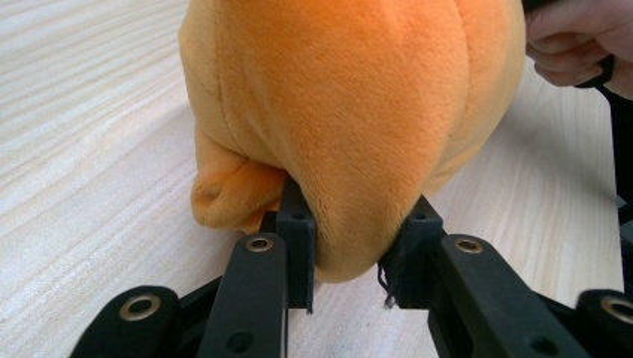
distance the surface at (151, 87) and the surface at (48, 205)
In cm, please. 7.9
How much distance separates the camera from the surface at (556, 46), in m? 0.186
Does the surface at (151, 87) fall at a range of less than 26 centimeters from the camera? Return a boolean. true
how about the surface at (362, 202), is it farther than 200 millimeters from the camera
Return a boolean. false
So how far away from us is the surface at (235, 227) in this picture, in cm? 11.0
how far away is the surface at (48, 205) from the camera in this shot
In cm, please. 12.7
